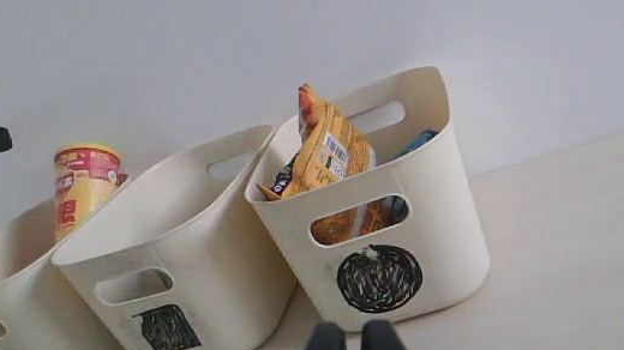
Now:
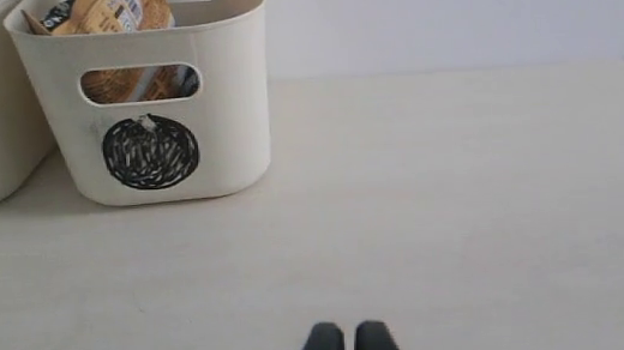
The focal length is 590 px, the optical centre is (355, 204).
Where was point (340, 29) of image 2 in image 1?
[528, 111]
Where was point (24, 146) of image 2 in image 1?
[275, 291]
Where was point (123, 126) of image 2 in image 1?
[350, 260]
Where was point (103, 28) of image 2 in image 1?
[320, 180]
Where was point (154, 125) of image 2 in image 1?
[376, 253]
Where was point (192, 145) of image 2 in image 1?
[413, 265]
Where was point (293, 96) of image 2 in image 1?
[495, 187]
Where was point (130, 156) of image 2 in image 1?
[361, 285]
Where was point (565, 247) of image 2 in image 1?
out of view
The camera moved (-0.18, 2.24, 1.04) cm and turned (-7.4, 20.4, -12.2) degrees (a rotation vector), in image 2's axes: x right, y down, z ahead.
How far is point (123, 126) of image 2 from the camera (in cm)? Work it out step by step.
In image 1: (350, 260)
Lens distortion: small
Without the rotation = (350, 260) rotated by (7.4, -20.4, 12.2) degrees = (127, 159)
Parallax in y = 159 - 126 = 33 px
Pixels from centre = 159 - 204 = -45 px
Depth = (focal length × move down - pixels from centre × move ahead) / parallax = (590 × 2.24 - (-45) × 1.04) / 33 = (1321.6 - (-46.8)) / 33 = 1368.4 / 33 = 41.5 cm
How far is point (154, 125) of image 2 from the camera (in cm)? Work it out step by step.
In image 1: (376, 253)
Lens distortion: small
Without the rotation = (376, 253) rotated by (7.4, -20.4, 12.2) degrees = (157, 157)
Parallax in y = 157 - 125 = 32 px
Pixels from centre = 157 - 204 = -47 px
Depth = (focal length × move down - pixels from centre × move ahead) / parallax = (590 × 2.24 - (-47) × 1.04) / 32 = (1321.6 - (-48.88)) / 32 = 1370.48 / 32 = 42.8 cm
